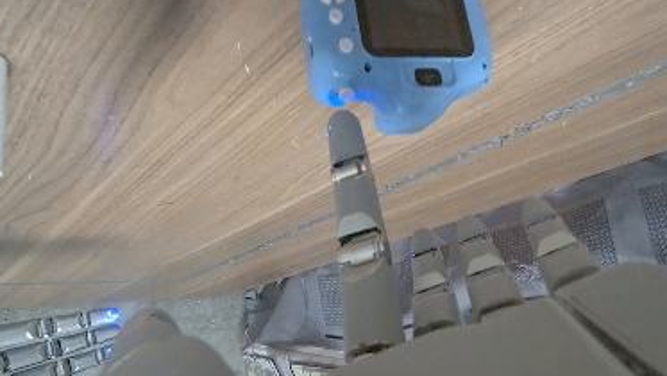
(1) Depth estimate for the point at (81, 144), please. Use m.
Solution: 0.287 m
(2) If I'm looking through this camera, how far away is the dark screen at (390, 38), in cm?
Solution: 16.7 cm
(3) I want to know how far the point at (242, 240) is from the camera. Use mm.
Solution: 577 mm
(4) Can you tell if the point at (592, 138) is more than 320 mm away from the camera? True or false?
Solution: true
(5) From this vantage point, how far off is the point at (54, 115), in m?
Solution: 0.253 m
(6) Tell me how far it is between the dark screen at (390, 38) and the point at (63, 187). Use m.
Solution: 0.296 m
